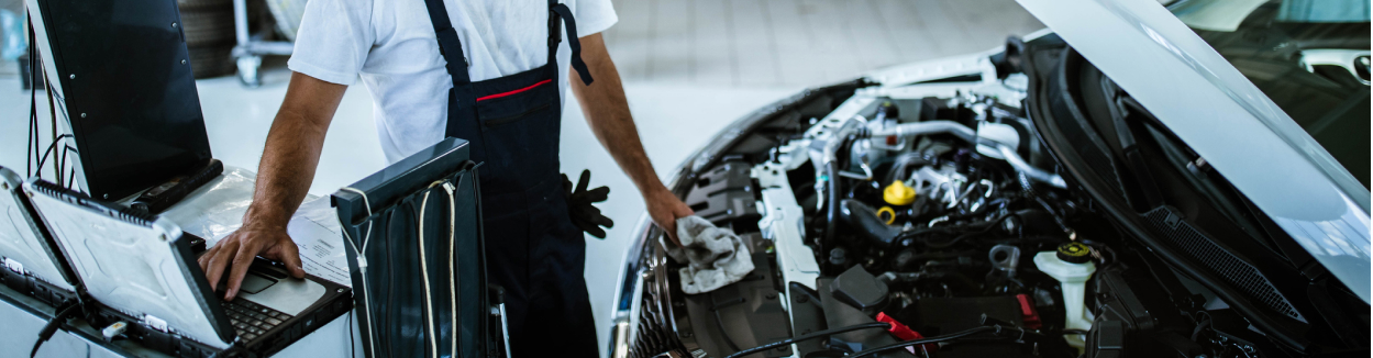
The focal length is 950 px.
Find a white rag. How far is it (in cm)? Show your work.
Location: (709, 255)
Edges: (677, 235), (743, 277)
Size in the image = sqrt((743 - 677)**2 + (277 - 235)**2) = 78 px
Physical size ~ 13.6 cm
Distance from the camera = focal length * physical size / size in the image = 950 * 13.6 / 78 = 165.6 cm
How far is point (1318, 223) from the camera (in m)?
1.252
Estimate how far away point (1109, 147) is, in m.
1.641
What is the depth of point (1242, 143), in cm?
127.8
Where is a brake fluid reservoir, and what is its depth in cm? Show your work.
Location: (1071, 284)
Edges: (1063, 244), (1082, 347)
Size in the image = sqrt((1082 - 1063)**2 + (347 - 244)**2) = 105 px
Physical size ~ 17.5 cm
Distance from the camera = focal length * physical size / size in the image = 950 * 17.5 / 105 = 158.3 cm
